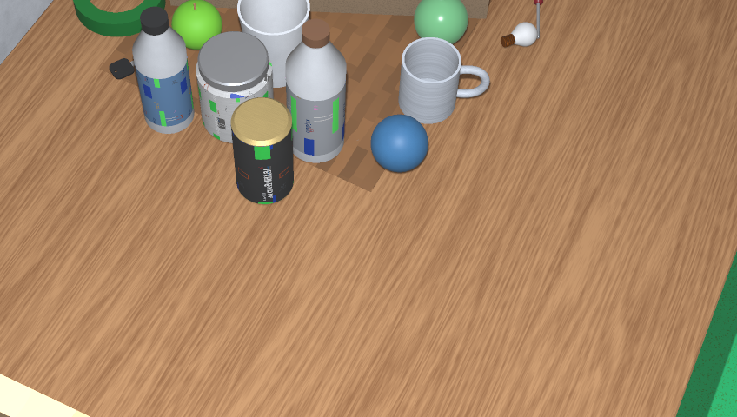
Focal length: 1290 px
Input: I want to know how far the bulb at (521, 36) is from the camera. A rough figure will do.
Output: ~5 feet
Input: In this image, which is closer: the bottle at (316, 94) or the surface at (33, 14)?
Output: The bottle at (316, 94)
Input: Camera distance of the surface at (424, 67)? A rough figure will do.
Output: ~5 feet
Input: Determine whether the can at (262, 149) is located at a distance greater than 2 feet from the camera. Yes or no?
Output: Yes
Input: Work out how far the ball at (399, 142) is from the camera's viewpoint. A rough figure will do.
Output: ~5 feet
